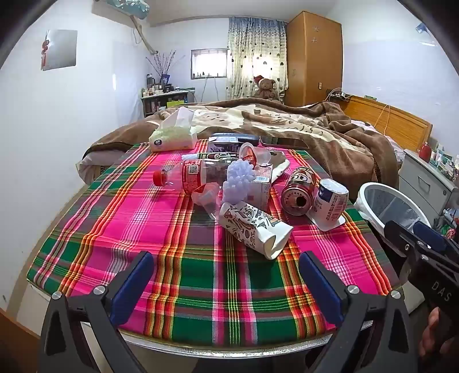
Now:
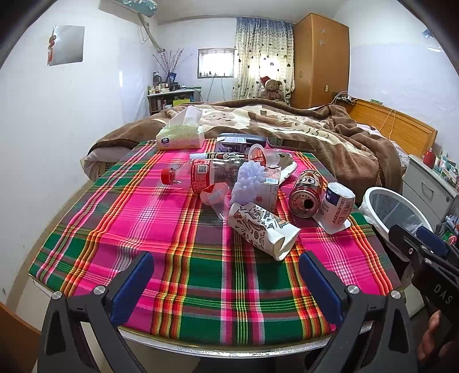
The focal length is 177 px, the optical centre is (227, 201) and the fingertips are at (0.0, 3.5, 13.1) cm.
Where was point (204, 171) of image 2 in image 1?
[195, 171]
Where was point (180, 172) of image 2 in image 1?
[172, 173]
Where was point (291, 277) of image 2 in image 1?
[284, 276]
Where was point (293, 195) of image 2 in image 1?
[285, 193]
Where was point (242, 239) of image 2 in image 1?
[234, 239]
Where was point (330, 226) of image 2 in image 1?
[324, 223]
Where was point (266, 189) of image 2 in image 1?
[258, 187]
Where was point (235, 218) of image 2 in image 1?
[226, 218]
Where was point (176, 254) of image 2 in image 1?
[168, 255]
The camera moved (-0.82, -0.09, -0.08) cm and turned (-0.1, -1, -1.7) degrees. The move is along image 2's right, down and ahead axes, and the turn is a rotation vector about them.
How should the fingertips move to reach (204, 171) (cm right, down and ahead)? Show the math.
Same point in image 1: (195, 171)
Lens distortion: small
With the camera's turn undone = (195, 171) rotated by (0.1, 1, 1.7) degrees = (199, 170)
Disparity in x = 199 − 204 = -5 px, too small to triangulate
Depth by eye ≈ 27.2 cm
Right of the camera = (x − centre x) × depth ÷ focal length = (204 − 227) × 27.2 ÷ 177 = -3.5 cm
Down from the camera = (y − centre y) × depth ÷ focal length = (171 − 201) × 27.2 ÷ 177 = -4.6 cm
From the fingertips = (right, down, depth) − fingertips = (-3.5, -4.6, 27.2) − (0.0, 3.5, 13.1) = (-3.5, -8.1, 14.1) cm
Between the fingers? no
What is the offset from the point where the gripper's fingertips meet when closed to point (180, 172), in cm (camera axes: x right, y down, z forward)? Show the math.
Same point in image 1: (172, 173)
Lens distortion: small
With the camera's turn undone = (172, 173) rotated by (0.1, 1, 1.7) degrees = (176, 171)
Disparity in x = 176 − 180 = -4 px, too small to triangulate
Depth by eye ≈ 29.2 cm
Right of the camera ≈ -8.0 cm
Down from the camera ≈ -4.9 cm
From the fingertips = (right, down, depth) − fingertips = (-8.0, -4.9, 29.2) − (0.0, 3.5, 13.1) = (-8.0, -8.4, 16.1) cm
Between the fingers? no
